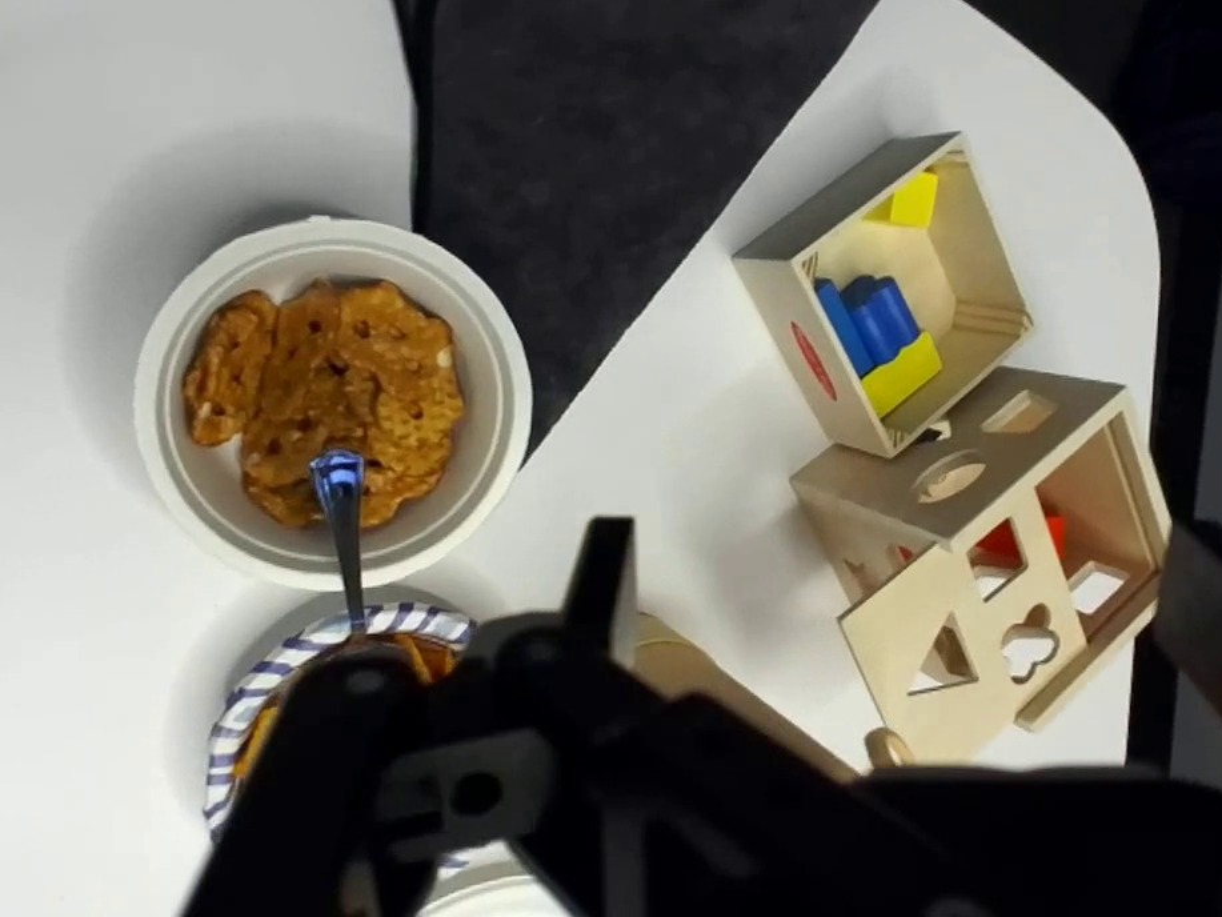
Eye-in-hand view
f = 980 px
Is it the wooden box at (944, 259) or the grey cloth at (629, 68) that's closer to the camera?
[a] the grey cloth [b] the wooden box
[a]
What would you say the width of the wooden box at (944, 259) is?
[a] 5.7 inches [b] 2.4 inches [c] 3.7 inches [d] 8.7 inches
[a]
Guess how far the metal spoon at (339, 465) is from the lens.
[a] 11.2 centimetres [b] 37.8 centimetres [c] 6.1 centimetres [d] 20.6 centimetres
[b]
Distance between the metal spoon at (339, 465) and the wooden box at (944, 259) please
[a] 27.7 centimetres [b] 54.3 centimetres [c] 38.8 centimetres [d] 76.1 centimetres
[c]
